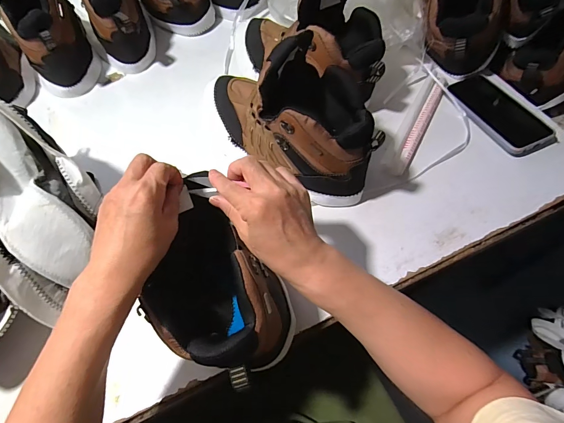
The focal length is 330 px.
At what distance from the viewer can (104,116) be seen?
60.9 centimetres

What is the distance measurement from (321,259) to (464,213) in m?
0.282

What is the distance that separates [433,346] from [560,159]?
1.305 feet

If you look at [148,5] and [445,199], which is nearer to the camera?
[445,199]

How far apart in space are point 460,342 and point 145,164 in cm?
32.7

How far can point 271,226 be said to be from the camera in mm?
289

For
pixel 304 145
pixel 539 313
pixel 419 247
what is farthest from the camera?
pixel 539 313

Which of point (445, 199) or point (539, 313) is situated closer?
point (445, 199)

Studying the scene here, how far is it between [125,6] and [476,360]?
699 mm

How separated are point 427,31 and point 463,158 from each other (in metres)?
0.211

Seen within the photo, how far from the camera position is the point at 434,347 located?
1.000 ft

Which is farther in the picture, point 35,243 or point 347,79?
point 347,79

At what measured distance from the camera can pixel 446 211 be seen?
48.6 centimetres

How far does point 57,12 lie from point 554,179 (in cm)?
81.5

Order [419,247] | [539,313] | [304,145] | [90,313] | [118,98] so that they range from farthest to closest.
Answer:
1. [539,313]
2. [118,98]
3. [419,247]
4. [304,145]
5. [90,313]

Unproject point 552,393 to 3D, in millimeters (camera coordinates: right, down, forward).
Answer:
(675, 458, 893)

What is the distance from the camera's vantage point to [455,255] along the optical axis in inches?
17.78

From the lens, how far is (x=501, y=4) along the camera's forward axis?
50.3 centimetres

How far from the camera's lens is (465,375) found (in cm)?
29.9

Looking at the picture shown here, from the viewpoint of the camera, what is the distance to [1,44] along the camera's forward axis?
1.951 feet

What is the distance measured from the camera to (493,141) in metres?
0.533

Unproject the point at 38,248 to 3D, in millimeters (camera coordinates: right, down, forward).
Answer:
(-265, 41, 343)

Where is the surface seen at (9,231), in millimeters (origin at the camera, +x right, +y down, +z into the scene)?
(-290, 21, 333)
